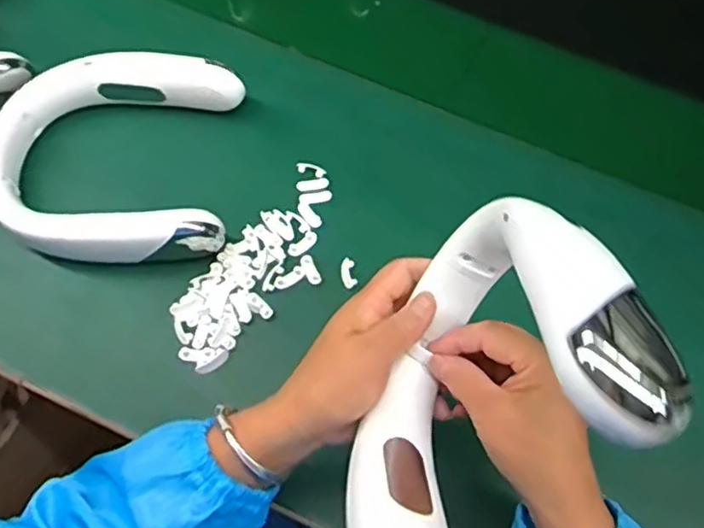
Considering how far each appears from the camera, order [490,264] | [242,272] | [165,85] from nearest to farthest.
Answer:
[490,264] < [242,272] < [165,85]

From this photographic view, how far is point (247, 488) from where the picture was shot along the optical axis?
1.338 feet

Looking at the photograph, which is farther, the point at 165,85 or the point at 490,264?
the point at 165,85

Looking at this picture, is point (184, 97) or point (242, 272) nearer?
point (242, 272)

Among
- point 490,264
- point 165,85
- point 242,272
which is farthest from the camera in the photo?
point 165,85

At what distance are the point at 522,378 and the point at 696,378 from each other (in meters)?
0.400

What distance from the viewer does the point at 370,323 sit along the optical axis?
0.397 meters

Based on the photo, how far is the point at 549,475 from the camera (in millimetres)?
350

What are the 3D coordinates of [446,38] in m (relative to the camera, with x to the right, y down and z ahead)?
(0.110, -0.258, 0.737)

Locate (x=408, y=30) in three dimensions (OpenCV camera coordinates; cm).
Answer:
(6.8, -27.2, 75.8)

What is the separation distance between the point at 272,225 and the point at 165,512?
0.934ft

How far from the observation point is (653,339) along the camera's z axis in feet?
0.798

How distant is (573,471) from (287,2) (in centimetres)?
65.2

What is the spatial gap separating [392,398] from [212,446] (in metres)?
0.113

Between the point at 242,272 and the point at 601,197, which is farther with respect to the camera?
the point at 601,197

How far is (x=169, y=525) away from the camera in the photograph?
0.385 m

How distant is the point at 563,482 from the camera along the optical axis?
0.348 meters

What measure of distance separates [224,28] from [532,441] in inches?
22.03

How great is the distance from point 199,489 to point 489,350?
0.190 m

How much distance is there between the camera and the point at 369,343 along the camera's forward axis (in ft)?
1.266

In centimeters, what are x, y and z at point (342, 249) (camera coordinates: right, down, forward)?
(-0.6, -1.3, 60.1)

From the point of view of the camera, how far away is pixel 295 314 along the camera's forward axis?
1.866 ft

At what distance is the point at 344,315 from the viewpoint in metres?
0.400
